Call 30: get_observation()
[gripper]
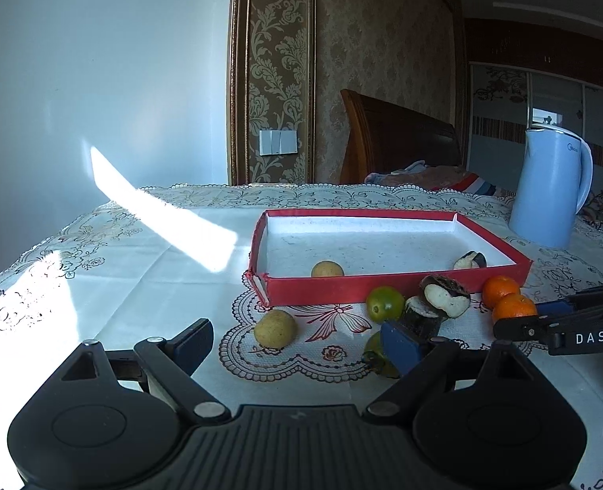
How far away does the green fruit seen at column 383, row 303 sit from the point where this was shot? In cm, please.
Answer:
23.1 cm.
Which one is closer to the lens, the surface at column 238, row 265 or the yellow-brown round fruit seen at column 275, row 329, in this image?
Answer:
The yellow-brown round fruit seen at column 275, row 329.
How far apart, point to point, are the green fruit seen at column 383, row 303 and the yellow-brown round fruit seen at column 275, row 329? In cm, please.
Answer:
9.0 cm.
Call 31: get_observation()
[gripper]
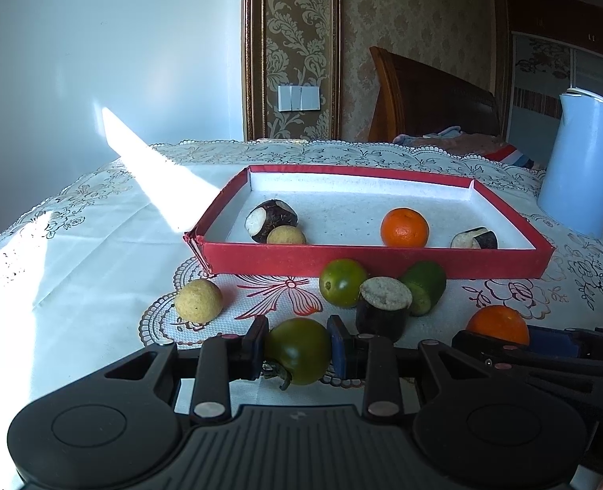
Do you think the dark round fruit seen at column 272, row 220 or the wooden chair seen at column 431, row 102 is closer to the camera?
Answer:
The dark round fruit.
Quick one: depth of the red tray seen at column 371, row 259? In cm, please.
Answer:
20.7 cm.
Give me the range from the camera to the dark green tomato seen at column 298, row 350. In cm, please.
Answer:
12.1 cm.
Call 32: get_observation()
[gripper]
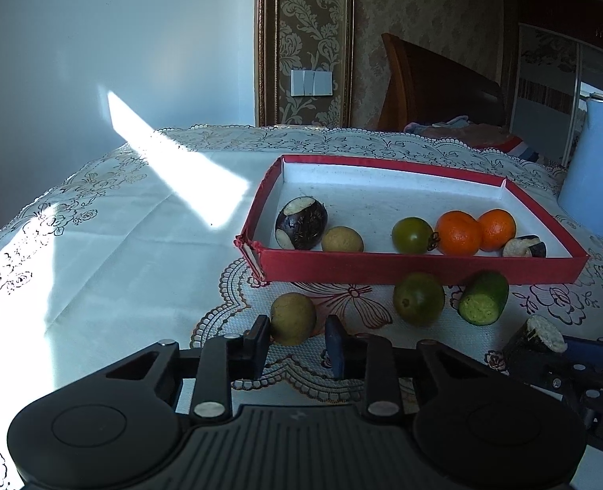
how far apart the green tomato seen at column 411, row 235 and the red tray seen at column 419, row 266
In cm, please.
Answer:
3.7 cm.
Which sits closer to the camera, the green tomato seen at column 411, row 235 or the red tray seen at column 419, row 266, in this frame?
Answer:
The red tray.
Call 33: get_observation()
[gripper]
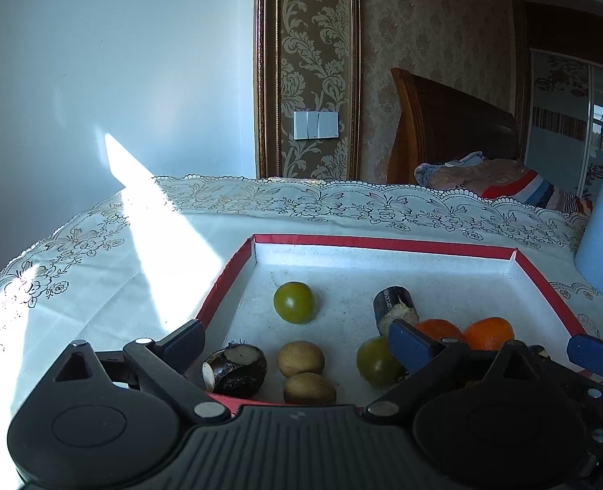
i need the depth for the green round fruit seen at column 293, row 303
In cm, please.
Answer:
22.9 cm.
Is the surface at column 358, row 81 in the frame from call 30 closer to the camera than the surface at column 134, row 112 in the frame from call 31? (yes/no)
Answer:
No.
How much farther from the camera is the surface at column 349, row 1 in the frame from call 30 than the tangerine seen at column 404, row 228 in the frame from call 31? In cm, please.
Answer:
88.7 cm.
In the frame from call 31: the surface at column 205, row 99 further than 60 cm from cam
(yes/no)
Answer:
Yes.
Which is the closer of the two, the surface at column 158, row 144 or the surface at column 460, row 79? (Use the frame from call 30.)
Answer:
The surface at column 158, row 144.
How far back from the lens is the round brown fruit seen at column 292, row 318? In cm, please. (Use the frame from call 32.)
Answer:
14.8 cm.
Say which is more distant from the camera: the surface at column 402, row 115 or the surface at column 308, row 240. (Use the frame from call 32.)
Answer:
The surface at column 402, row 115.
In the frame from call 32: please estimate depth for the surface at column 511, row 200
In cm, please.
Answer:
32.3 cm.
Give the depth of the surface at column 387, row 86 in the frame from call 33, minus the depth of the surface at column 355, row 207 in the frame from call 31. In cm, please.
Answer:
73.4 cm.
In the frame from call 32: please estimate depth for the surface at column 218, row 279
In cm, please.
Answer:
20.7 cm.
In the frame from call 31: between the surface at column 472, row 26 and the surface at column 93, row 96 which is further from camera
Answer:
The surface at column 472, row 26.
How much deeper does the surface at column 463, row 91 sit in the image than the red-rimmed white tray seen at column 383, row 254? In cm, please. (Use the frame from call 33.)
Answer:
111.4 cm.
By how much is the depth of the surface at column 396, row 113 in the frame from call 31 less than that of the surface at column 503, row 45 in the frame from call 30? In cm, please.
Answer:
120.3 cm.
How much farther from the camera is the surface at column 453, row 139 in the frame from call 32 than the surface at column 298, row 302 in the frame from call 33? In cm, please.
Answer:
35.6 cm.
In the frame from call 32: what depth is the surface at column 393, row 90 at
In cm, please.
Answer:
111.2 cm.
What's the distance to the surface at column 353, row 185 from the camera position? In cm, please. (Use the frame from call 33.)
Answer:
57.8 cm.
